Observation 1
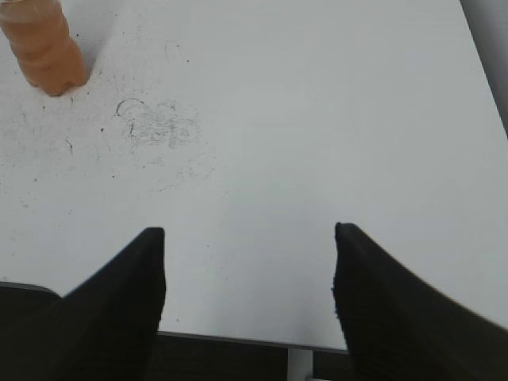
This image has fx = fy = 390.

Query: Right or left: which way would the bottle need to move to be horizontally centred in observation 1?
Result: Right.
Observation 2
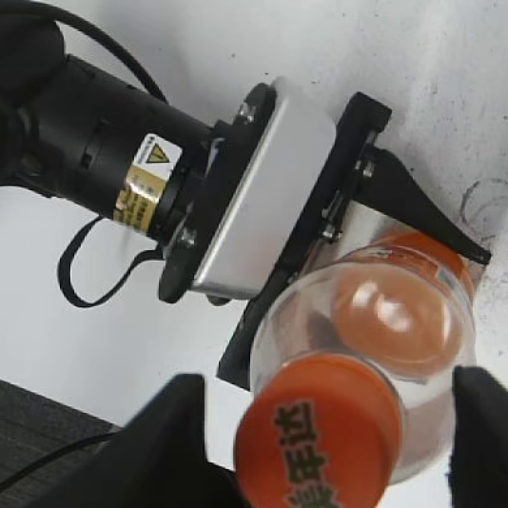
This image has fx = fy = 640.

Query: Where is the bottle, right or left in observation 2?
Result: Right.
